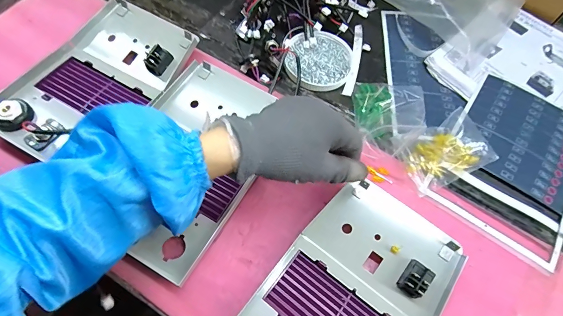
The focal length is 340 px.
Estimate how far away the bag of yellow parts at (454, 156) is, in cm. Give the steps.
Opposite edges: (407, 174), (480, 132)
Real span ≈ 10.4 cm
Apparent span = sqrt((480 - 407)^2 + (174 - 132)^2) = 84 px
Depth = focal length * real span / apparent span = 340 * 10.4 / 84 = 42.1 cm
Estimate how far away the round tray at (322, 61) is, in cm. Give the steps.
Opposite edges: (284, 62), (351, 62)
Real span ≈ 9.5 cm
Apparent span = 351 - 284 = 67 px
Depth = focal length * real span / apparent span = 340 * 9.5 / 67 = 48.2 cm
